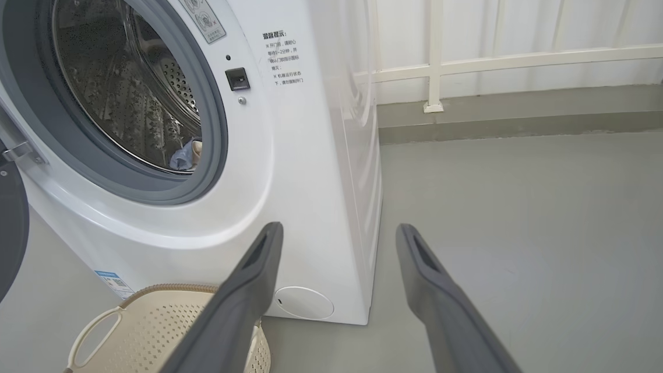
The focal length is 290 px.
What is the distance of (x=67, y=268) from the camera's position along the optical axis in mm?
825

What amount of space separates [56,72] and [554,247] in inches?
37.77

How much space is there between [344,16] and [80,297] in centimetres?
93.0

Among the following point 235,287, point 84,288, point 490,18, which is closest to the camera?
point 235,287

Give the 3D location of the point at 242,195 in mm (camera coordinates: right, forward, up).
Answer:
(-124, 397, -13)

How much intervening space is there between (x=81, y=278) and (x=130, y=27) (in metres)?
0.698

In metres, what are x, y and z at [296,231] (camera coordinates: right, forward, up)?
(-0.047, 0.393, -0.062)

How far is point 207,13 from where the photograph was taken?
265 mm

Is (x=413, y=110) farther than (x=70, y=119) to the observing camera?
Yes

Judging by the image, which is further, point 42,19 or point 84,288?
point 84,288

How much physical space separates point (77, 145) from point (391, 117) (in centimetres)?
92.3

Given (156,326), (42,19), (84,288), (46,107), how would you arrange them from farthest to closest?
(84,288)
(156,326)
(46,107)
(42,19)

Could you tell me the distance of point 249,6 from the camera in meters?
0.238

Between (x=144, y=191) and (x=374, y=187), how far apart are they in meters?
0.420

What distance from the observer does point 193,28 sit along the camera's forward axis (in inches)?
10.91

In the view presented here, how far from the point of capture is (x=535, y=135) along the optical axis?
92.9 centimetres

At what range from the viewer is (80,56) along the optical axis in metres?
0.466

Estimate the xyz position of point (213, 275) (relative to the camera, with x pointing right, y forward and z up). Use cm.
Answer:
(-21.0, 50.7, -15.9)

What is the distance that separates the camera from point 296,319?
56.9cm

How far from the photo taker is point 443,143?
1007 millimetres

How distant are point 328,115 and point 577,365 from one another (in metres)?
0.523

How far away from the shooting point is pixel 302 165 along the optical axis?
12.77 inches

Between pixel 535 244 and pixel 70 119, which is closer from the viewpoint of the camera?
pixel 70 119
